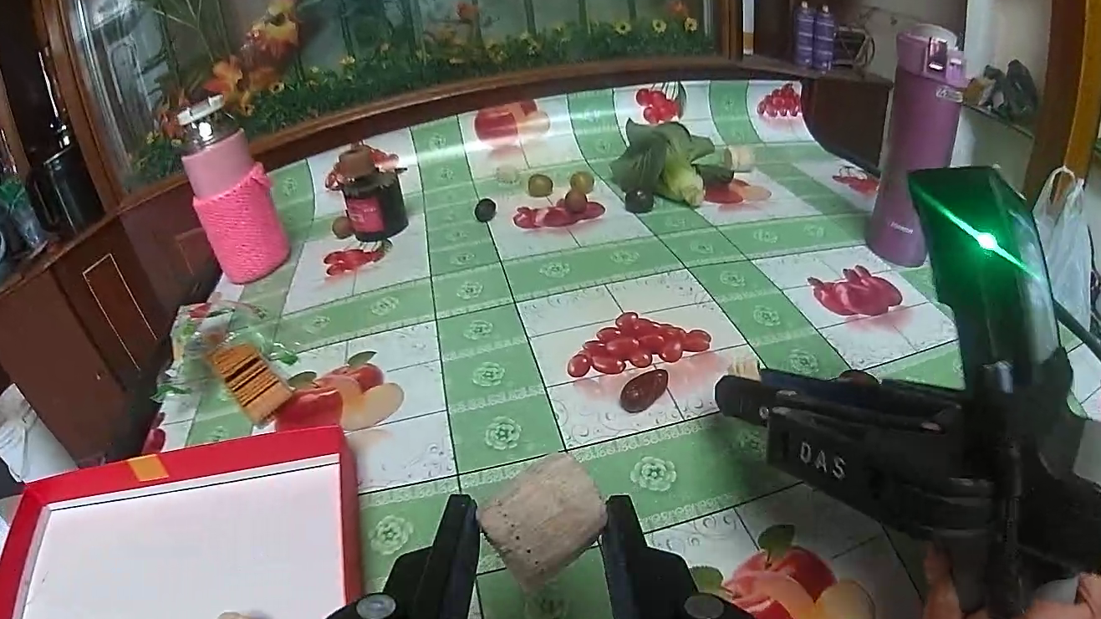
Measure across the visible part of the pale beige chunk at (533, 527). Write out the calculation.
Actual size: about 2.5 cm
Opposite edges: (498, 554), (595, 483)
Size in pixels = sqrt((595 - 498)^2 + (554 - 483)^2) = 120 px
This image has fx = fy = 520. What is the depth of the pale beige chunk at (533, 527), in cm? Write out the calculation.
Depth = focal length * actual size / size in pixels = 520 * 2.5 / 120 = 10.8 cm
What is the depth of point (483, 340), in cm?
34.3
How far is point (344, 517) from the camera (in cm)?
21.8
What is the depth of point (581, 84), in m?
1.15
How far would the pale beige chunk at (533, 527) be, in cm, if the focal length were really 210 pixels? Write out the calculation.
Depth = focal length * actual size / size in pixels = 210 * 2.5 / 120 = 4.4 cm
